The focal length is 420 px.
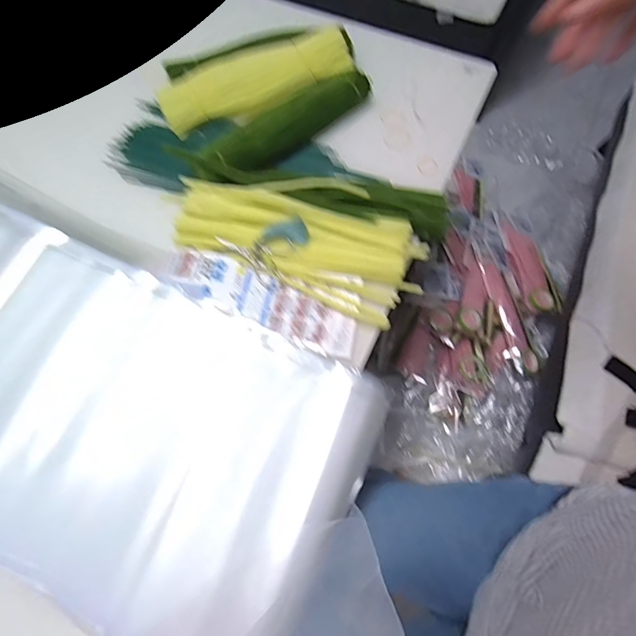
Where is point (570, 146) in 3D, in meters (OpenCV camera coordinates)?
(0.811, -0.550, 1.336)

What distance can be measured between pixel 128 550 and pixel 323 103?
2.058 ft

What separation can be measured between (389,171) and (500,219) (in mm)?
744

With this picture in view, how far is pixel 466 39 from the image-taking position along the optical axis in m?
1.17

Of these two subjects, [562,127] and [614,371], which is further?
[562,127]

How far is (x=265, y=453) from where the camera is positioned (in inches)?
17.78

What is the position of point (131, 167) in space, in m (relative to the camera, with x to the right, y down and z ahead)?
(-0.282, -0.227, 0.628)

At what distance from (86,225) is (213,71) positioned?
0.30 metres

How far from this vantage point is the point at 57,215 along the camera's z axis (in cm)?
59.0

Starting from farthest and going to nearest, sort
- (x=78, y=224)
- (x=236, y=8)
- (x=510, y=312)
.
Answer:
(x=510, y=312)
(x=236, y=8)
(x=78, y=224)

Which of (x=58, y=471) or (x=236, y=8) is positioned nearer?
(x=58, y=471)

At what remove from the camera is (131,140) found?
0.65m

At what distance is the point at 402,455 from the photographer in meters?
0.97

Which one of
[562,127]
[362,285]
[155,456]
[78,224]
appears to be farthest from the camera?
[562,127]

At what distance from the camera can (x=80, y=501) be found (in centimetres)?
42.0

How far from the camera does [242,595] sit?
40.3 cm

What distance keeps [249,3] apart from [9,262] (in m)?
0.64

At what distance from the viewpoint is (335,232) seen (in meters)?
0.54

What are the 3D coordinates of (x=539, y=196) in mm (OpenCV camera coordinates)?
(649, -357, 1217)

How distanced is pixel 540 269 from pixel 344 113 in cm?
71.9

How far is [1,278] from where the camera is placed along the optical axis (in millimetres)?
530

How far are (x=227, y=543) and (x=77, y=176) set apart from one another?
0.55m

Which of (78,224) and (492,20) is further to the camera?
(492,20)
